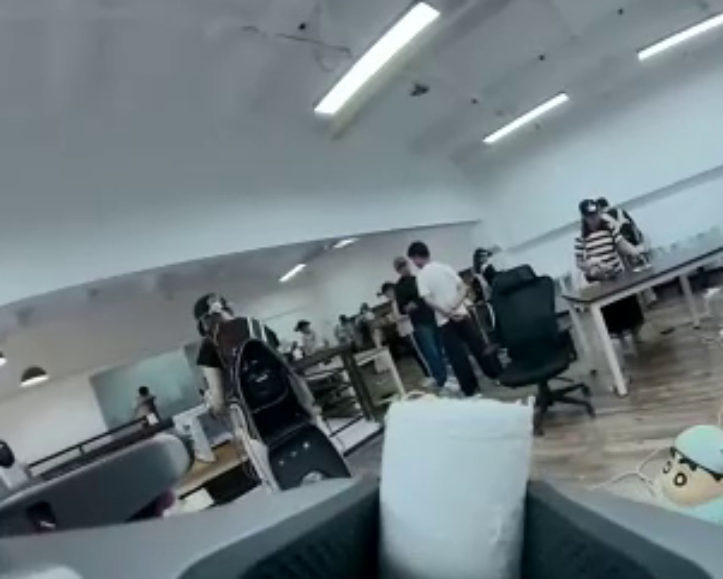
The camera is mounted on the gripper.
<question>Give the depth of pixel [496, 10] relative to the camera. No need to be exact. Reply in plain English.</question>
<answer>From the lens, pixel [496, 10] is about 247 centimeters away.</answer>
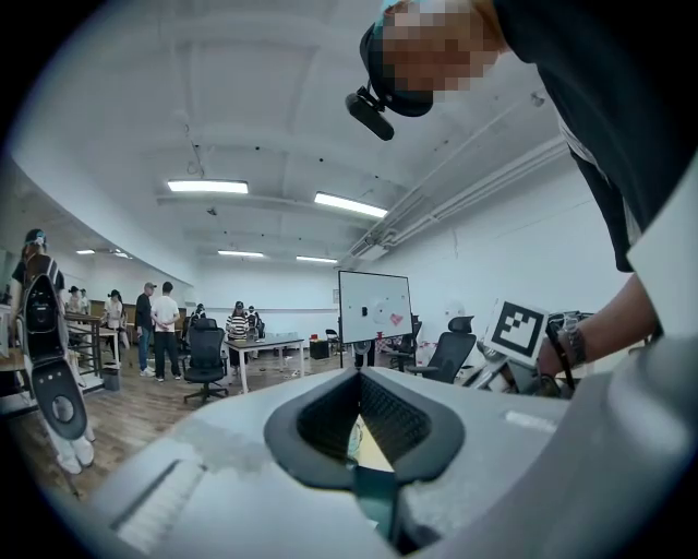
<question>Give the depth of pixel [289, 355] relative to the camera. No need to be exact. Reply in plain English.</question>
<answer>From the lens, pixel [289, 355] is about 443 centimeters away.</answer>
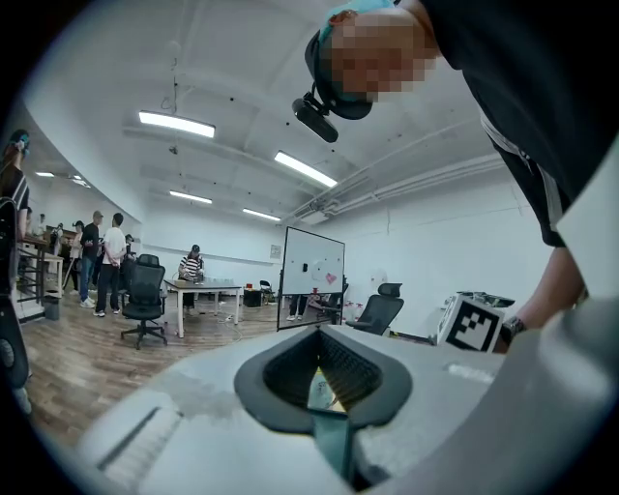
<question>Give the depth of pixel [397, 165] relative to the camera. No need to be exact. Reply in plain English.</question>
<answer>From the lens, pixel [397, 165] is about 254 centimeters away.</answer>
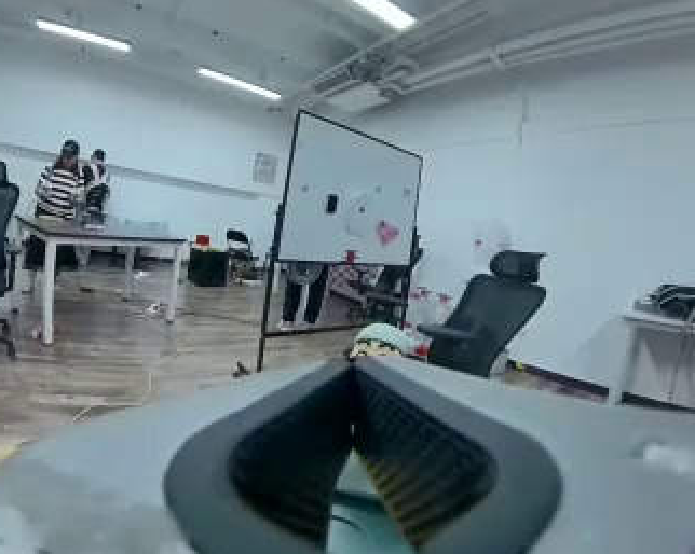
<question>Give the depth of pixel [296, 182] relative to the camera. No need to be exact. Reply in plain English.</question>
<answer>From the lens, pixel [296, 182] is about 173 centimeters away.</answer>
